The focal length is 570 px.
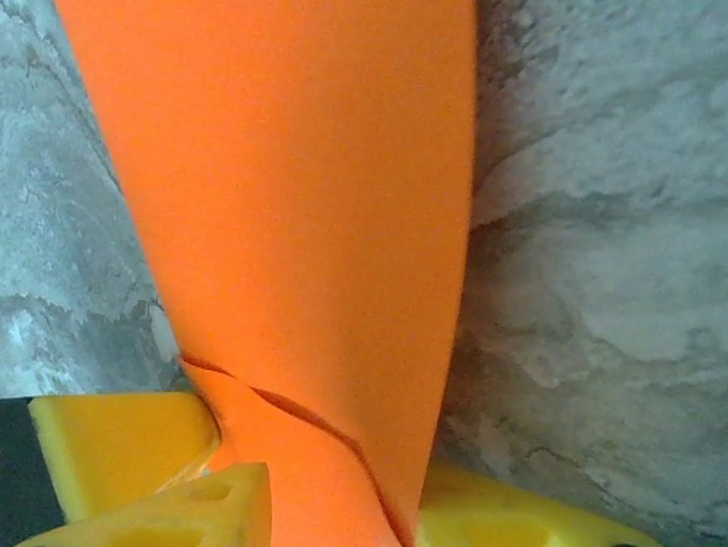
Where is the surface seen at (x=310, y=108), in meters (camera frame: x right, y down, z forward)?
(-0.008, -0.024, 0.082)

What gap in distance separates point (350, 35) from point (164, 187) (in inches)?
2.43

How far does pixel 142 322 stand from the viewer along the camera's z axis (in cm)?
16.8

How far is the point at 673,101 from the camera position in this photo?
0.053 meters

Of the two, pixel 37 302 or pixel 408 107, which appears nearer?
pixel 408 107

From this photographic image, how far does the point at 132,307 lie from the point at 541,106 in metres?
0.143

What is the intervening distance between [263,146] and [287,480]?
73 millimetres

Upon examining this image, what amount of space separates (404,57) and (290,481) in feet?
0.298

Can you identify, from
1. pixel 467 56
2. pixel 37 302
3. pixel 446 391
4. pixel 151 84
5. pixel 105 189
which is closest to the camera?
pixel 467 56

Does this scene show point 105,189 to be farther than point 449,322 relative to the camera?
Yes

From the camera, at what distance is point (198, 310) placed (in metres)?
0.126

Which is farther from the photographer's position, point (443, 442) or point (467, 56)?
point (443, 442)

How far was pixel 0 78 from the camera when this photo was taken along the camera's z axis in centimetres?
18.6

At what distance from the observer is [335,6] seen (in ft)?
0.238

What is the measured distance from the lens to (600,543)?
0.214 ft

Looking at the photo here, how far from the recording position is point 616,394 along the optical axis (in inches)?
2.65

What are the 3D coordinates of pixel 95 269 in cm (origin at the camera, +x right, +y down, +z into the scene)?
(-8.8, -0.1, 18.2)

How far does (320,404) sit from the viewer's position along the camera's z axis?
4.12 inches

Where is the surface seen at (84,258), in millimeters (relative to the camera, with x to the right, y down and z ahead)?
(-95, -5, 187)

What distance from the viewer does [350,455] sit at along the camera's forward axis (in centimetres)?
10.2

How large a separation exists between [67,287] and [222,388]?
118 mm

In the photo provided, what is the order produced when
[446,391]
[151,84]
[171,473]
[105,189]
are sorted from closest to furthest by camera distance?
[446,391]
[151,84]
[171,473]
[105,189]
